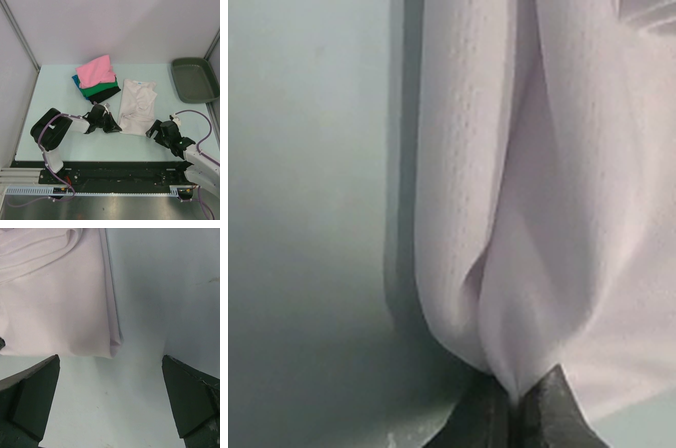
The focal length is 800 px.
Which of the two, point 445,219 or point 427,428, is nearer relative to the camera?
point 445,219

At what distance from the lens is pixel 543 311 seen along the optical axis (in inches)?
5.15

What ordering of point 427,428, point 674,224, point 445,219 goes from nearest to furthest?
point 445,219, point 427,428, point 674,224

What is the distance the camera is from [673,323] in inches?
6.60

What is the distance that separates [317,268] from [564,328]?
0.143ft

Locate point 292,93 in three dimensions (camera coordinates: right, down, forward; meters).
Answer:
(-0.019, -0.016, 0.099)

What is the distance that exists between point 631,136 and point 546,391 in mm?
44

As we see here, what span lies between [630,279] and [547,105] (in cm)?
4.9

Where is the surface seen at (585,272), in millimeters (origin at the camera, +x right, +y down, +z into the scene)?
(22, 8, 130)

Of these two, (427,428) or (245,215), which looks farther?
(427,428)

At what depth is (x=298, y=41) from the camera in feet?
0.321

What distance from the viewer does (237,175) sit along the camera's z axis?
9.8 centimetres

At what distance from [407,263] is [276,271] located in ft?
0.079

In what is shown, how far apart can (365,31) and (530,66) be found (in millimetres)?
28

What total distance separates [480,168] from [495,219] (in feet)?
0.039

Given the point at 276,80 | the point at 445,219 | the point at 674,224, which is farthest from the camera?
the point at 674,224

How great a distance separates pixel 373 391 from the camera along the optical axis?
0.422 ft

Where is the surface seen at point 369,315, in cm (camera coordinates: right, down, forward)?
(-1.2, 1.4, 12.2)

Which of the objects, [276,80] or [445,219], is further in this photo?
[445,219]

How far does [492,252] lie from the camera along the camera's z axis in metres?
0.129

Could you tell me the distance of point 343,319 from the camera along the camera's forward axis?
0.388ft

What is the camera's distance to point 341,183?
0.110 metres

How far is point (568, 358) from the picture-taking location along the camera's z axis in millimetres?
150
